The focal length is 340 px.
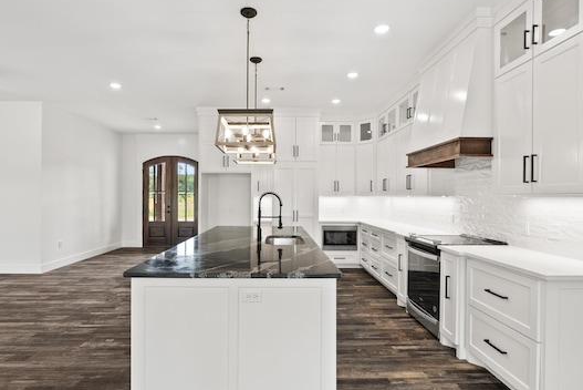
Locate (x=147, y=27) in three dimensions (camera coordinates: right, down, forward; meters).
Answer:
(-1.36, -1.58, 3.17)

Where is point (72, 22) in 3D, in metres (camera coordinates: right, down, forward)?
(-2.02, -1.58, 3.08)

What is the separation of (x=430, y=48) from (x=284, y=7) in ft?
5.72

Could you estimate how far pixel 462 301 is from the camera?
9.25 feet

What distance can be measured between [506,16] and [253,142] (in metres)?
2.37

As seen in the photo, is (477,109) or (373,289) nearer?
(477,109)

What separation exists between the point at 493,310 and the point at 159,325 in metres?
2.28

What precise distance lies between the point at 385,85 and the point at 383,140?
116 centimetres

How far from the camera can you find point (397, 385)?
95.8 inches

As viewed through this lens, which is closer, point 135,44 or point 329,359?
point 329,359

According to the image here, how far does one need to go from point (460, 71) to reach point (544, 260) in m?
1.79

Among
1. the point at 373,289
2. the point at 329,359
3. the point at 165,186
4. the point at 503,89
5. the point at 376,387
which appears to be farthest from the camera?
the point at 165,186

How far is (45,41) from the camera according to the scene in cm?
343

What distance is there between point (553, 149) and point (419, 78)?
2263 mm

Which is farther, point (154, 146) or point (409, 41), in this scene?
point (154, 146)

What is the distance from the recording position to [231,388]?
194 centimetres

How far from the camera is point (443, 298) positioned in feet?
9.97

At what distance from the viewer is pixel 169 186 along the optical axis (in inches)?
336

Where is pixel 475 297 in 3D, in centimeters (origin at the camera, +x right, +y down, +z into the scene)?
(144, 81, 267)

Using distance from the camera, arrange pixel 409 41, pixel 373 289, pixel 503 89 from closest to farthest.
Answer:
pixel 503 89, pixel 409 41, pixel 373 289

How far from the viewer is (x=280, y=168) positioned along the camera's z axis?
598cm

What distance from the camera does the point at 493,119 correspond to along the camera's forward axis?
119 inches

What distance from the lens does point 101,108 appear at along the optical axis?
239 inches
